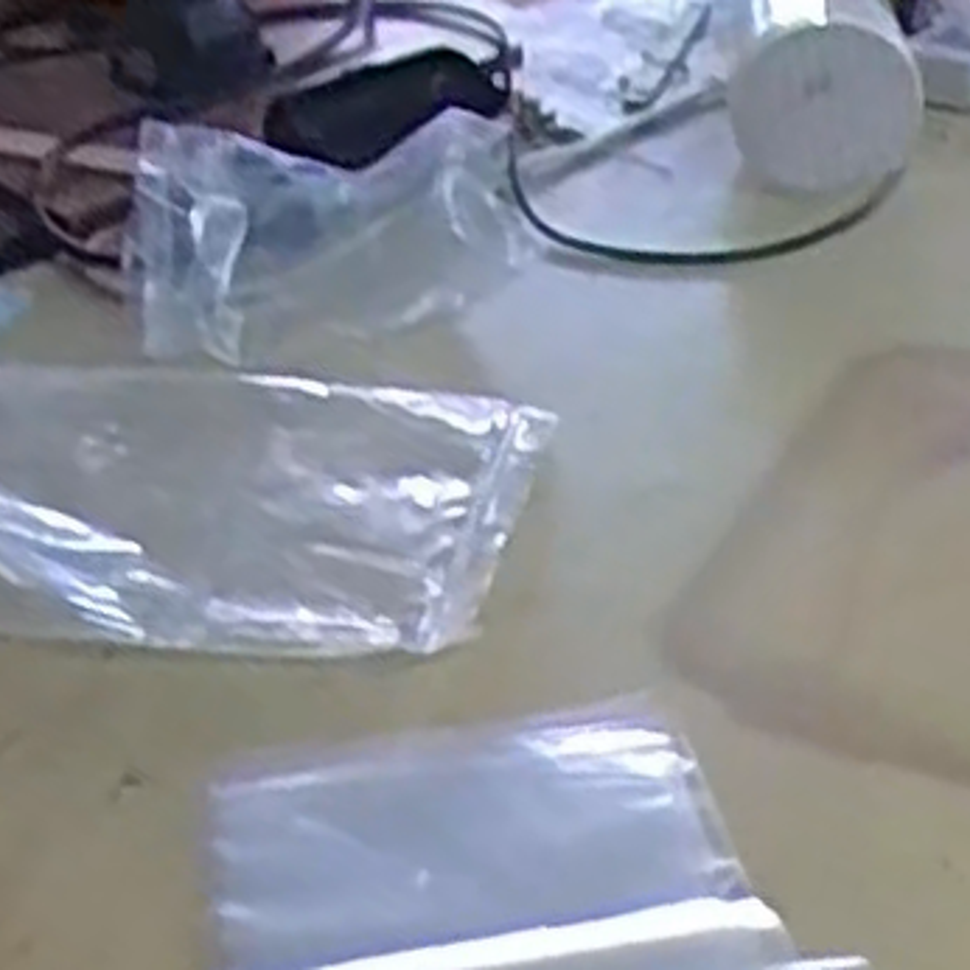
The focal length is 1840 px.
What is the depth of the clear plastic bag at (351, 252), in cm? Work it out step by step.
Opposite edges: (126, 262), (530, 244)
Real size ~ 17.4 cm
Size in pixels = sqrt((530 - 126)**2 + (262 - 244)**2) = 404 px
Depth = focal length * real size / size in pixels = 1840 * 17.4 / 404 = 79.2 cm
